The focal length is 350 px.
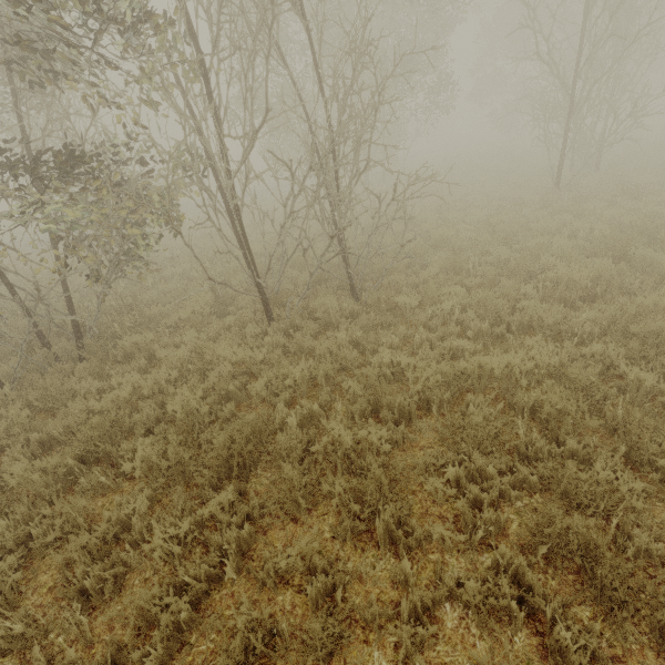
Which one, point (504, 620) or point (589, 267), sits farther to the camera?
point (589, 267)

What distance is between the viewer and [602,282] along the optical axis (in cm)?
637

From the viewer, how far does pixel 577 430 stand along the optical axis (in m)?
3.95

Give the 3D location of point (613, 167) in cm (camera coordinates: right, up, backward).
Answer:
(1135, 666, -1415)

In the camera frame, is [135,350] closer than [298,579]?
No

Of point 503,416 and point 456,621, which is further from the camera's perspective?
point 503,416

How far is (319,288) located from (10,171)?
5.91 metres

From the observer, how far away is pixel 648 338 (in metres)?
4.86

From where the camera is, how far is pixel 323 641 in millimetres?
2700

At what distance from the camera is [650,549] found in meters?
2.99

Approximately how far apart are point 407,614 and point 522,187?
1547cm

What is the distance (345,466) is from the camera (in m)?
4.05

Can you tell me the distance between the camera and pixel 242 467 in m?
4.12

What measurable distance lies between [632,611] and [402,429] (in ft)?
7.91

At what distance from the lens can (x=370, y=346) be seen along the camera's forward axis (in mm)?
6174

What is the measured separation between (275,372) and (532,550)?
3877 millimetres

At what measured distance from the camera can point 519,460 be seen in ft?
13.0

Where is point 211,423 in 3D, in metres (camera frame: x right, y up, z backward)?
(-1.79, -1.34, -5.26)

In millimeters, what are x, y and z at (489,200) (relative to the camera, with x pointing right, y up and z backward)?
(6049, 5120, -13563)

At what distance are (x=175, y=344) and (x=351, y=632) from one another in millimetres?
5974

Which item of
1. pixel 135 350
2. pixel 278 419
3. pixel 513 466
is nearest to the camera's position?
pixel 513 466

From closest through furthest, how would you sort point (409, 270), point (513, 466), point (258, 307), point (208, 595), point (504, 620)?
point (504, 620) → point (208, 595) → point (513, 466) → point (258, 307) → point (409, 270)

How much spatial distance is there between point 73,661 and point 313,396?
3.58 meters
